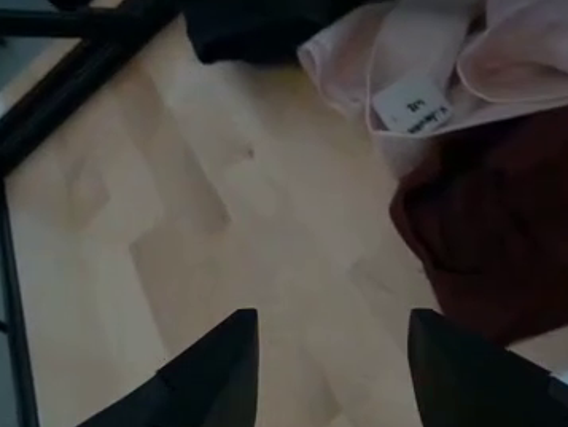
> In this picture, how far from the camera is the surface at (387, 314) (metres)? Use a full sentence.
The camera sees the surface at (387, 314) at a depth of 0.279 metres.
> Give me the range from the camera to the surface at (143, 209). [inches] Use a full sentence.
The surface at (143, 209) lies at roughly 16.8 inches from the camera.
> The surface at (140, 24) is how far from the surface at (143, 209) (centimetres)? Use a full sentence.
The surface at (143, 209) and the surface at (140, 24) sit about 22.7 centimetres from each other.
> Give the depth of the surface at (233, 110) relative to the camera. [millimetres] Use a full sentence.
The surface at (233, 110) appears at a camera distance of 430 millimetres.
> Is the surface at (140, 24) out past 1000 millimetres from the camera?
no
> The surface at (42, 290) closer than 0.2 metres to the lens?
no
